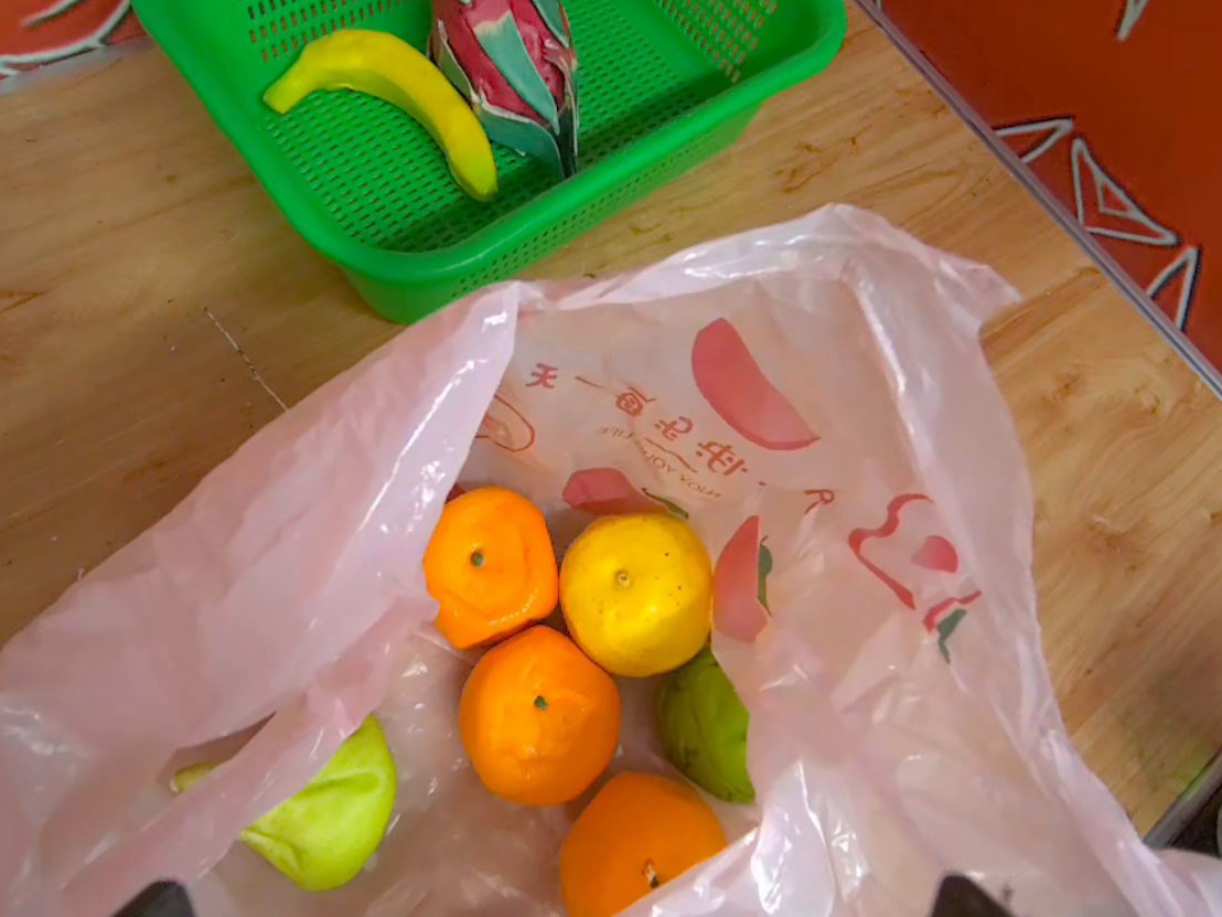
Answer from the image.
**Question:** Counting pixel rows from the top of the image, which of the curved yellow banana or the orange at x=543, y=701 has the lower row index?
**Answer:** the curved yellow banana

**Question:** Suppose the image is a map with north at the top. Is the curved yellow banana north of the orange at x=543, y=701?
**Answer:** yes

**Question:** From the viewpoint of someone looking back toward the camera, is the curved yellow banana on their right or left?
**Answer:** right

**Question:** Which is horizontally closer to the image's left edge, the bumpy green fruit at x=705, y=720 or the curved yellow banana?
**Answer:** the curved yellow banana

